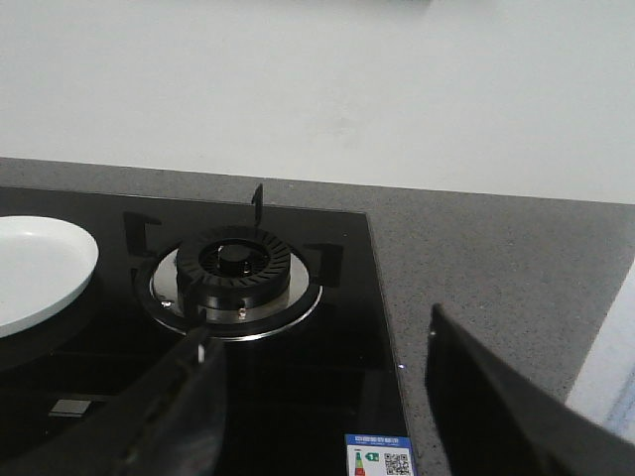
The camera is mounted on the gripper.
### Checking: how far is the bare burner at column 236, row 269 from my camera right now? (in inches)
18.0in

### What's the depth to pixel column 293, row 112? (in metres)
0.677m

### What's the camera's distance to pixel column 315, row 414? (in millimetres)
355mm

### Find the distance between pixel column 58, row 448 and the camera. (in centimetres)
7.0cm

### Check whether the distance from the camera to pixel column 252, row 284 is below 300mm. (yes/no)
no

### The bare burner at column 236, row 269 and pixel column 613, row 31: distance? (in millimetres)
565mm

